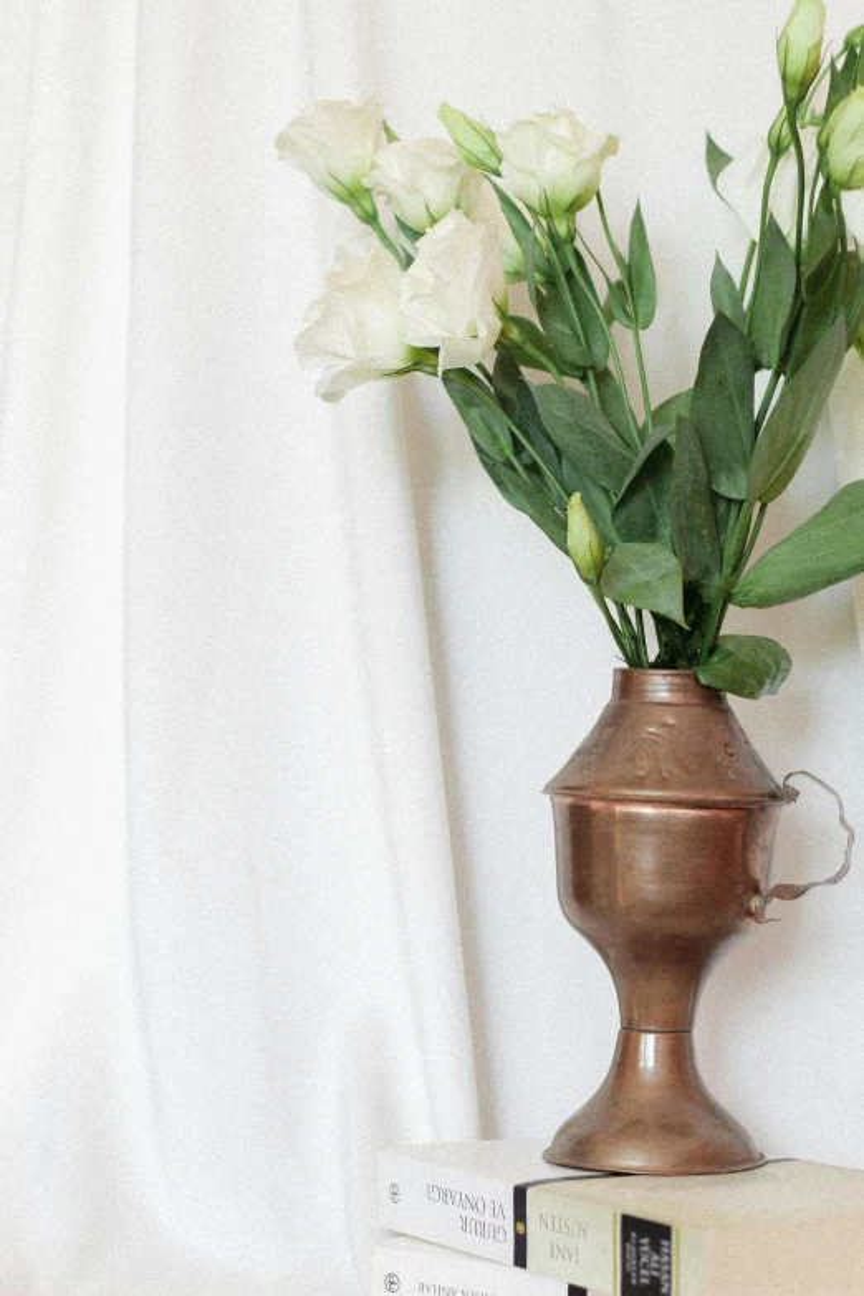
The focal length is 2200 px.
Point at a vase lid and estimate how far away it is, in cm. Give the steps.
Pixel: (666, 747)
Edges: (581, 744), (758, 755)
Apparent span = sqrt((758 - 581)**2 + (755 - 744)**2) = 177 px
True span ~ 6.9 cm
Depth = focal length * true span / apparent span = 2200 * 6.9 / 177 = 85.8 cm
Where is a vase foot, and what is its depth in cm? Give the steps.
Pixel: (654, 1116)
Edges: (571, 1116), (745, 1131)
Apparent span = sqrt((745 - 571)**2 + (1131 - 1116)**2) = 175 px
True span ~ 6.7 cm
Depth = focal length * true span / apparent span = 2200 * 6.7 / 175 = 84.2 cm
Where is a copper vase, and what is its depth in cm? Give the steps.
Pixel: (659, 909)
Edges: (654, 1172), (669, 671)
Apparent span = sqrt((669 - 654)**2 + (1172 - 671)**2) = 501 px
True span ~ 19.3 cm
Depth = focal length * true span / apparent span = 2200 * 19.3 / 501 = 84.8 cm
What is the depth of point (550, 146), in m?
0.875
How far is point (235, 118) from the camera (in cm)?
106.3
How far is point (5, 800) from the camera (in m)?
1.048
